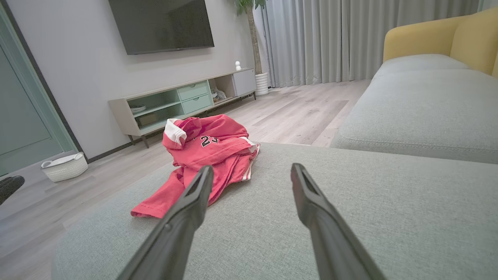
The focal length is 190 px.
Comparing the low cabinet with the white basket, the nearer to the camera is the white basket.
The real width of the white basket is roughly 0.7 feet.
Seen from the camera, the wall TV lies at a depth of 6.9 feet.
